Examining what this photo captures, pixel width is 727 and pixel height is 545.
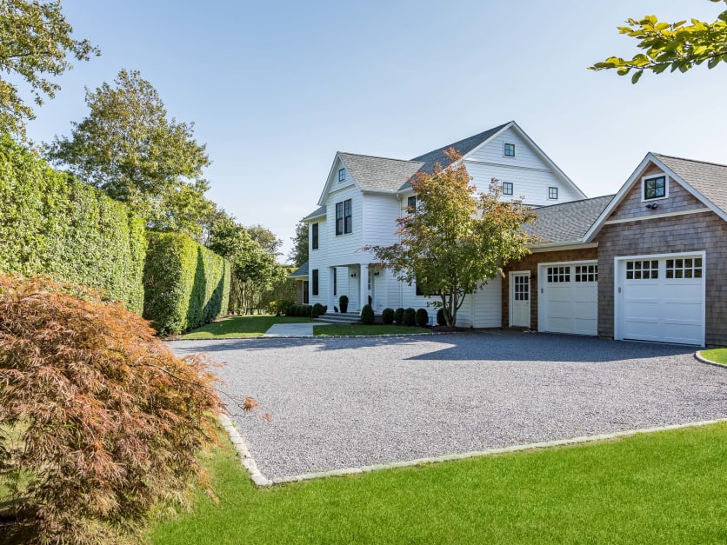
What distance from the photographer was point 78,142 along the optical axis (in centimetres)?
2579

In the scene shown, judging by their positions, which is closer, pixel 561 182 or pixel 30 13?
pixel 30 13

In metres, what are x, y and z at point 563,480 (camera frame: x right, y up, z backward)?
(1.67, -1.77, -4.48)

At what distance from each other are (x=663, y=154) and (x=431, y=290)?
306 inches

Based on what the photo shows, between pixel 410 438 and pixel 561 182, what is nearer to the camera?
pixel 410 438

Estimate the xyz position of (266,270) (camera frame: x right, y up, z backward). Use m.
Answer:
(-6.19, 0.06, -31.68)

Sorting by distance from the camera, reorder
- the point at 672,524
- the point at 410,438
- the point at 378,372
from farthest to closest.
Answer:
1. the point at 378,372
2. the point at 410,438
3. the point at 672,524

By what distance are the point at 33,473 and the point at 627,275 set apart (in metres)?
16.6

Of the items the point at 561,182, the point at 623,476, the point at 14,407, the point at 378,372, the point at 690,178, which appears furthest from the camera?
the point at 561,182

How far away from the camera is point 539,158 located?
944 inches

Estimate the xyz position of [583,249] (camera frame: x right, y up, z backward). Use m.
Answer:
(7.00, 0.72, -17.45)

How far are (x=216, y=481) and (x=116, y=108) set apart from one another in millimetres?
25650

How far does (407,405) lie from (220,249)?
25588 millimetres

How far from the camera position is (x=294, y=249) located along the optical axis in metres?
53.8

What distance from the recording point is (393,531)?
3460 mm

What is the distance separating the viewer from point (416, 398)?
25.7 ft

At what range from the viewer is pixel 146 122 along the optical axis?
25.6 metres

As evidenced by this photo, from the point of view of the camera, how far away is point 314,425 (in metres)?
6.29

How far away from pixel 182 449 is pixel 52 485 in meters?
0.72

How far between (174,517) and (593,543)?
266 centimetres

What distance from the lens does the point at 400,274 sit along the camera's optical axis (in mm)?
22579

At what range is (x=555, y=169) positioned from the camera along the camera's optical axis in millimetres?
24315

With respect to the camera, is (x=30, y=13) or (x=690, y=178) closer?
(x=30, y=13)
